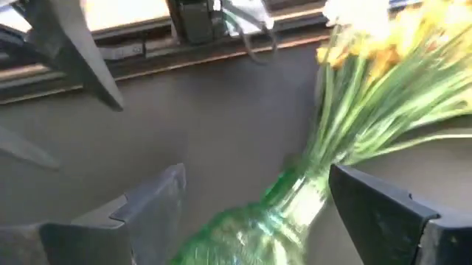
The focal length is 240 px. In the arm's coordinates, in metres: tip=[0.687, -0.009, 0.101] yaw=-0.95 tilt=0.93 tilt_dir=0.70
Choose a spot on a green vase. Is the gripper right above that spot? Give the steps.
Green vase: pixel (256, 234)
Going straight down, the gripper lands at: (265, 205)
Error right in the image ≈ -0.006 m
Error up in the image ≈ -0.019 m
Image right, in the arm's axes = (cos(yaw), sin(yaw)) = (cos(-0.95), sin(-0.95)) = (0.582, -0.813)
Image up, in the arm's axes = (-sin(yaw), cos(yaw)) = (0.813, 0.582)
Move = error right × image right + error up × image up = -0.006 × (0.582, -0.813) + (-0.019) × (0.813, 0.582) = (-0.019, -0.006) m
Goal = tip + move = (0.687, -0.009) + (-0.019, -0.006) = (0.668, -0.015) m
Length of the move = √((-0.019)² + (-0.006)²) = 0.01992 m
Lined up (within 0.02 m)? 0.01992 < 0.02, so yes
